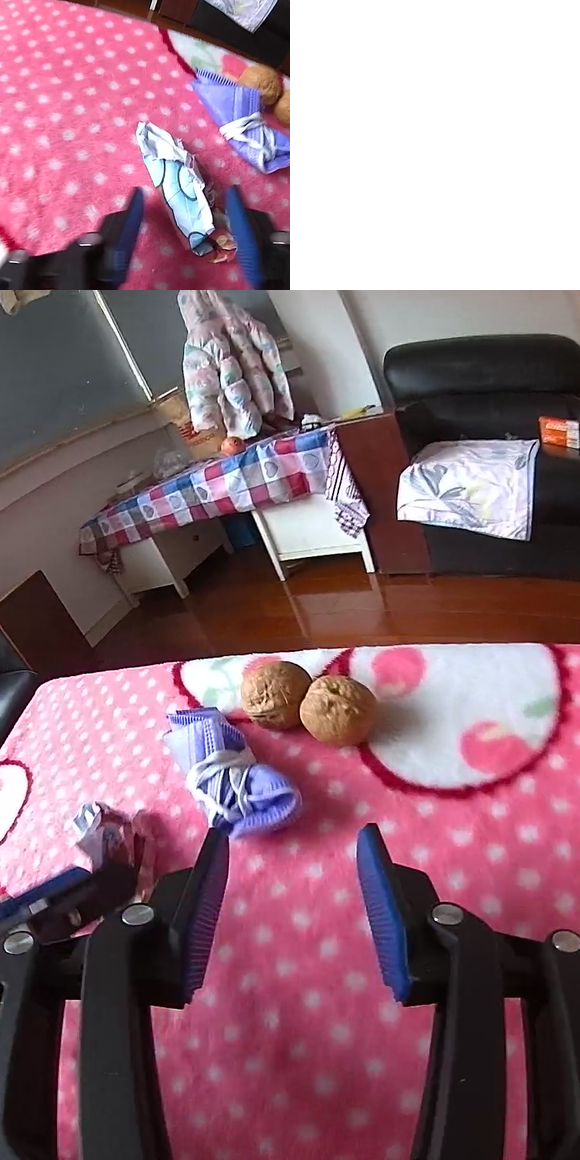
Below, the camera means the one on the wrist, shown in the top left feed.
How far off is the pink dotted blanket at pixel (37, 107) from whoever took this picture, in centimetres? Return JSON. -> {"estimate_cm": 15.4}
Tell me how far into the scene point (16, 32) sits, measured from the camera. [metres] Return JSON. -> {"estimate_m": 0.186}
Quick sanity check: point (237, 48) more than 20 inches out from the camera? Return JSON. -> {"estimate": true}
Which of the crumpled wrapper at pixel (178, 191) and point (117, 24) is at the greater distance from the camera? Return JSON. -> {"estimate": "point (117, 24)"}
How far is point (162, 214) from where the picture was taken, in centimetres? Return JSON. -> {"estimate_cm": 13.5}
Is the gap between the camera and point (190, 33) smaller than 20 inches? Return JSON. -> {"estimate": false}
